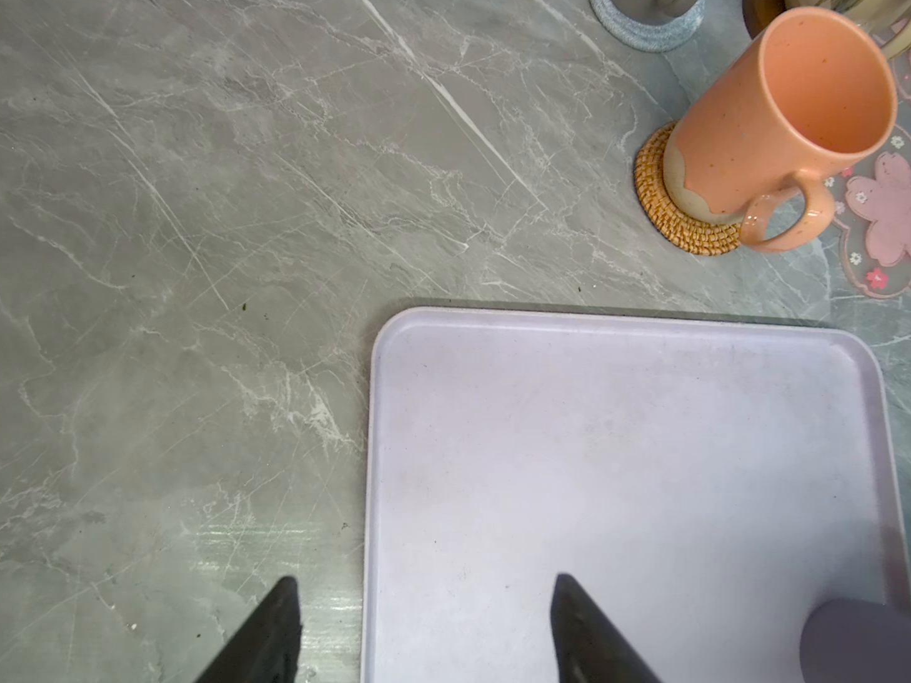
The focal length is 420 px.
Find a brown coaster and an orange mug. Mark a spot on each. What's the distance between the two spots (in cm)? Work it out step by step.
Brown coaster: at (701, 239), depth ≈ 32.3 cm
Orange mug: at (760, 111), depth ≈ 23.6 cm
Difference in the image plane ≈ 4.9 cm
Depth difference = 32.3 - 23.6 = 8.7 cm
Straight-line distance = √(difference in the image plane² + depth difference²) = √(4.9² + 8.7²) = 10.0 cm
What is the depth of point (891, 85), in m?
0.244
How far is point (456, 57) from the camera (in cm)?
32.7
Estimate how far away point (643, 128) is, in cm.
33.9
